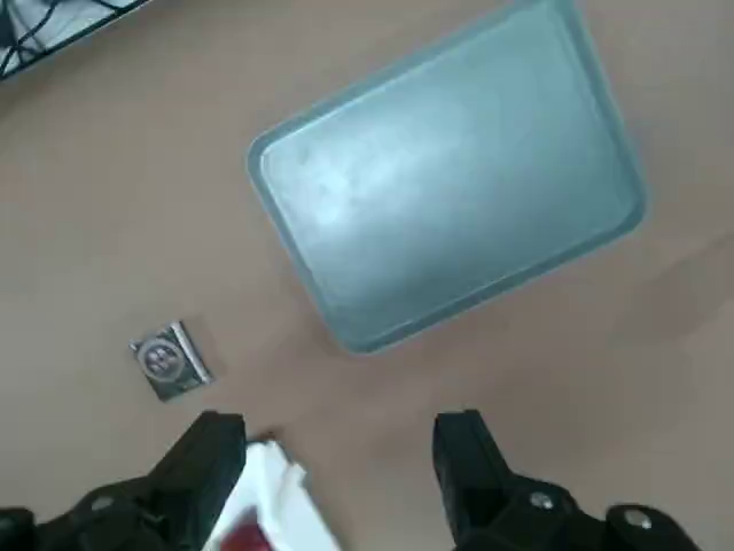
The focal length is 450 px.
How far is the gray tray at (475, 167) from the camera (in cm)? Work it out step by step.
Real span ≈ 35.5 cm
Opposite edges: (289, 252), (610, 99)
Span in pixels = √((610 - 289)² + (252 - 99)²) = 356 px
Depth = focal length × real span / span in pixels = 450 × 35.5 / 356 = 44.9 cm
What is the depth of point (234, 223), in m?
0.466
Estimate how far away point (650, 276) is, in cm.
46.5
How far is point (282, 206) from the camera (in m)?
0.461
